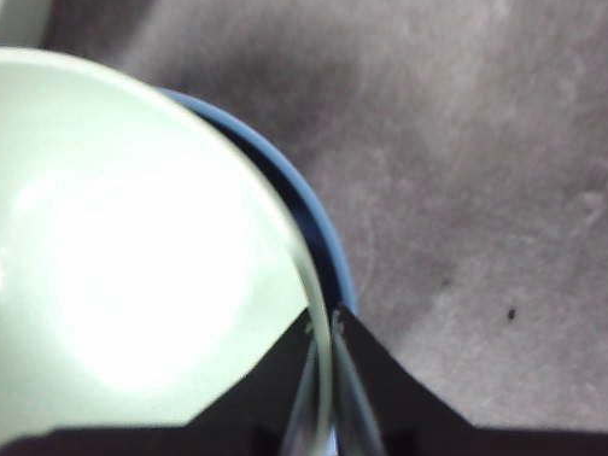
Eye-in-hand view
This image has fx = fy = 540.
Tell me: point 64,88 or the blue ribbed bowl @ 339,261, which is nearer the camera? -> Point 64,88
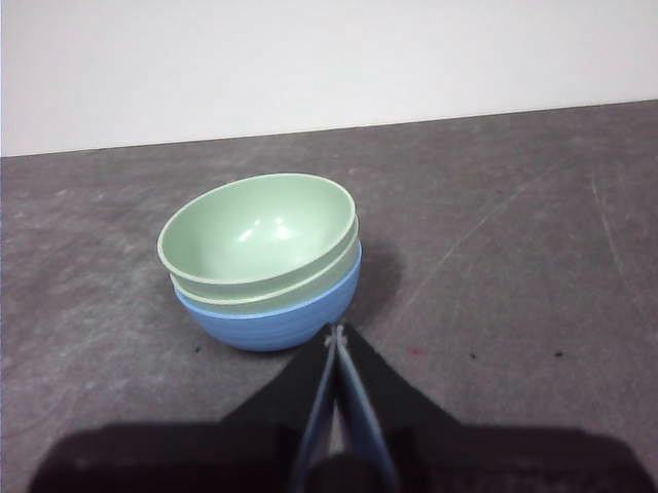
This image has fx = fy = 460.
Tell me: the blue bowl @ 272,321 or point 206,352, which is nearer the camera? -> The blue bowl @ 272,321
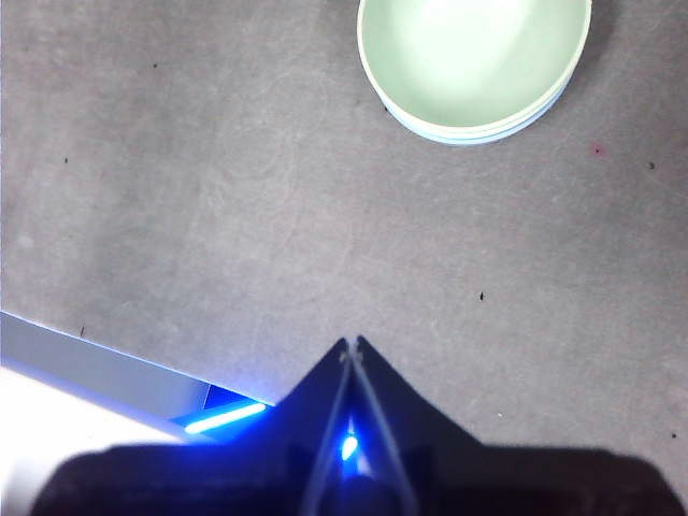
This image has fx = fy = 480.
Tell me: point 22,92 or point 670,425, which is nearer the camera? -> Point 670,425
